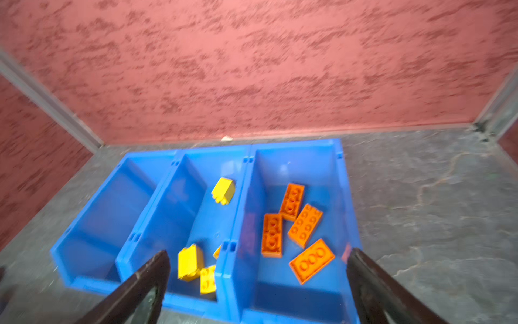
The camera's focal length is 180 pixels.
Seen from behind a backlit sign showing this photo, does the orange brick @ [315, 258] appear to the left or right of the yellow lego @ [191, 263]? left
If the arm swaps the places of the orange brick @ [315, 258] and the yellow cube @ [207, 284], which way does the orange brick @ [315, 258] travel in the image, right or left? left
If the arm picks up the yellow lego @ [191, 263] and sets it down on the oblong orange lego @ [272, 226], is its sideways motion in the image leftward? no
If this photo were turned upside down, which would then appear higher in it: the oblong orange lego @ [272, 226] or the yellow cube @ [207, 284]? the yellow cube
